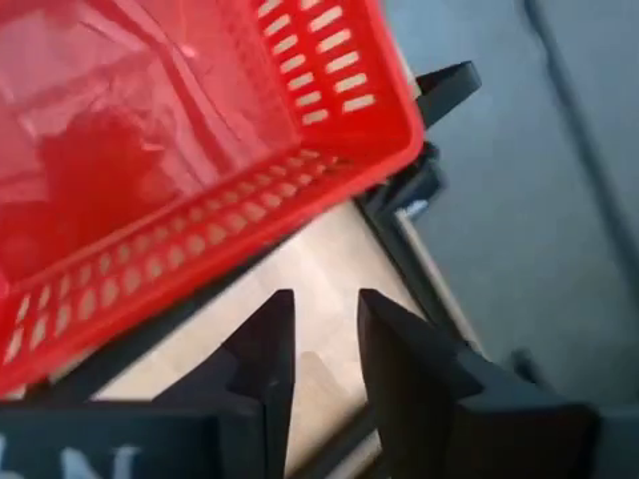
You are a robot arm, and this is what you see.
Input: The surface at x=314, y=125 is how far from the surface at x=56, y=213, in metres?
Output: My estimate is 0.173 metres.
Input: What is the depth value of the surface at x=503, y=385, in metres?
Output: Maybe 0.064 metres.
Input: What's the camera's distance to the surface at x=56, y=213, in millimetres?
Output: Approximately 250 millimetres.
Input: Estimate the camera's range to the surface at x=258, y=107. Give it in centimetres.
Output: I'd say 29.6 centimetres.
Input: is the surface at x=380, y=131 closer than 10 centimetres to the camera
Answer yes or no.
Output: no
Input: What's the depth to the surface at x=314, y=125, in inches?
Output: Looks like 11.3 inches.
